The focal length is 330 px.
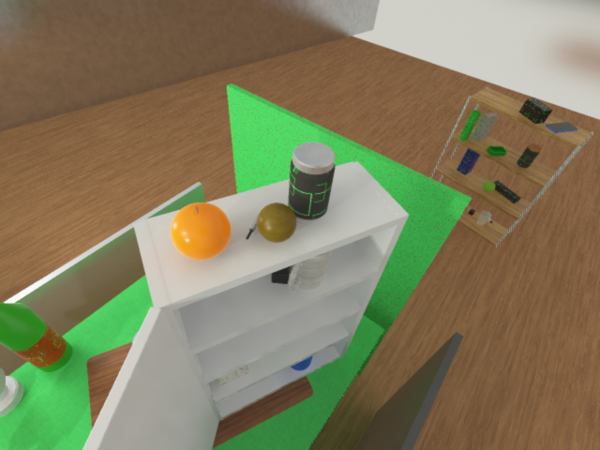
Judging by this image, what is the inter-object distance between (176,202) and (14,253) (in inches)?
56.64

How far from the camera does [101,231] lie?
2.121 metres

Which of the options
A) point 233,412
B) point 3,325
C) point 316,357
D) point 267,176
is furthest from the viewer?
point 267,176

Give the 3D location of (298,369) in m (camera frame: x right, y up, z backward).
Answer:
(-0.004, -0.414, -0.946)

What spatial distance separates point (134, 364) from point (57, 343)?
2.396 ft

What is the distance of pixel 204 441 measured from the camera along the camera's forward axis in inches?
28.94

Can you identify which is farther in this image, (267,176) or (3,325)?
(267,176)

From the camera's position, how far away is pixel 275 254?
468mm

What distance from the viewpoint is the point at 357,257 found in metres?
0.666

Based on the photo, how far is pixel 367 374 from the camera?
164.5cm

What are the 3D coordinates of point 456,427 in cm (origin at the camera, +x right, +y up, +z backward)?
(71.6, -92.7, -151.8)

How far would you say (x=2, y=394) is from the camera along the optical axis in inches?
32.74

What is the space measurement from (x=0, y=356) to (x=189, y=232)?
1.037 m

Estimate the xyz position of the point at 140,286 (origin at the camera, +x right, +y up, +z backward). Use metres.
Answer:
(-0.539, -0.207, -1.115)

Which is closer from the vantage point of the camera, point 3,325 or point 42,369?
point 3,325

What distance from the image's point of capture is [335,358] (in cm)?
98.2

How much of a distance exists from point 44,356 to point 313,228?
0.844 meters

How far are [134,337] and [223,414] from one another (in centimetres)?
34.3

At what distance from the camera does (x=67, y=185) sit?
2.374 m

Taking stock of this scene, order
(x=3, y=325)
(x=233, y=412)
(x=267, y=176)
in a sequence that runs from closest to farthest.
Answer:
(x=3, y=325)
(x=233, y=412)
(x=267, y=176)

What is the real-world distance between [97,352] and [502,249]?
236.1cm

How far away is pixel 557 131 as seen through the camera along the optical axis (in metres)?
1.726

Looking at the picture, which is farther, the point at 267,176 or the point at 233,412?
the point at 267,176
